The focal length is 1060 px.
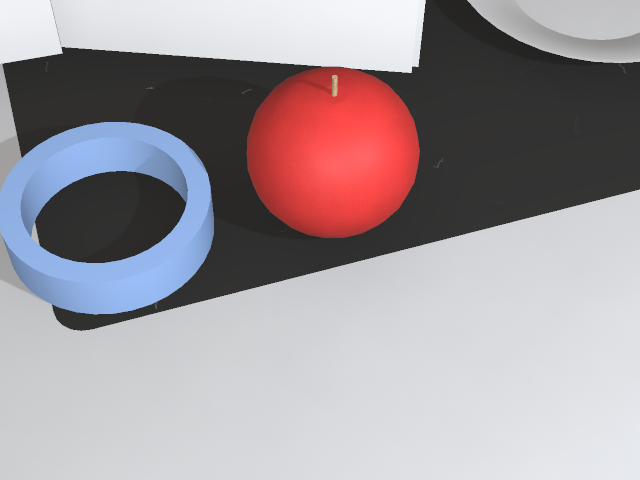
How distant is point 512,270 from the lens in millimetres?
494

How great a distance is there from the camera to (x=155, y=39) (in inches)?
22.67

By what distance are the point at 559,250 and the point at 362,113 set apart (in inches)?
4.74

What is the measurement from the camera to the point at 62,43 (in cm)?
58.5

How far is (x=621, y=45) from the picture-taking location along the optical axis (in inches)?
22.70

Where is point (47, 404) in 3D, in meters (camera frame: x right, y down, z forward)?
(-0.115, 0.069, 0.448)

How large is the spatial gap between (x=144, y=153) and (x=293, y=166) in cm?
9.7

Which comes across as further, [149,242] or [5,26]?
[5,26]

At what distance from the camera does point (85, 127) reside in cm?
51.5

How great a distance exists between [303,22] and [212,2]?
4.8cm

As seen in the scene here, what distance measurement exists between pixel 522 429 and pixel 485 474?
0.088 feet

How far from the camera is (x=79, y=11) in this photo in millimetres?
566

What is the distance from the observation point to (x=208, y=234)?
492mm

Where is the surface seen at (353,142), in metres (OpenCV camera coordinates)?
(0.014, -0.041, 0.451)

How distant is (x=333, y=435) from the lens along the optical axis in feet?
1.443

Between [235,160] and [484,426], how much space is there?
0.186 meters

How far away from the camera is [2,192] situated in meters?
0.489

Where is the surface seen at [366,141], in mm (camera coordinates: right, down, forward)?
(20, -42, 453)

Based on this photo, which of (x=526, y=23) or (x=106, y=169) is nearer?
(x=106, y=169)

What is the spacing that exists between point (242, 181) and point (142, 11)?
113 millimetres
